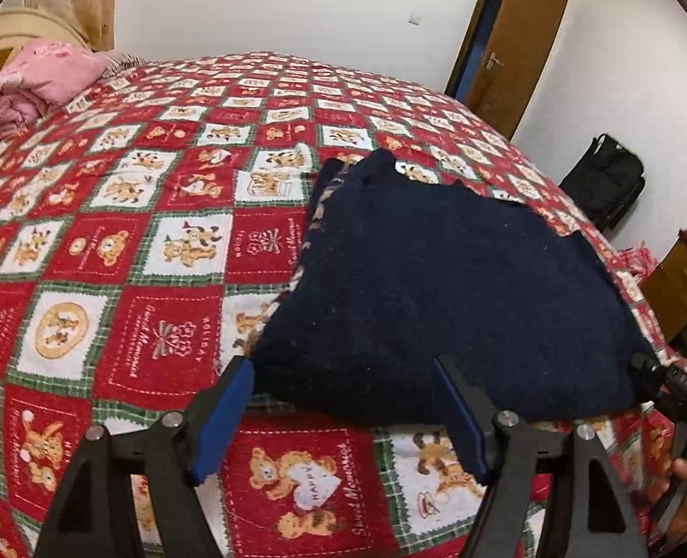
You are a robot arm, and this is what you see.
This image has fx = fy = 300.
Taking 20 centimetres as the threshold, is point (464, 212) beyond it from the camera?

yes

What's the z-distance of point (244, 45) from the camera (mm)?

Somewhere near 1377 millimetres.

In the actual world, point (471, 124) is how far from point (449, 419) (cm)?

89 centimetres or so.

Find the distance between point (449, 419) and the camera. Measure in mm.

I'd say 87 millimetres.

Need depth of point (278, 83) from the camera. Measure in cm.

64 centimetres from the camera.

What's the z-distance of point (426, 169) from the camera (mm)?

I'd say 409 millimetres.

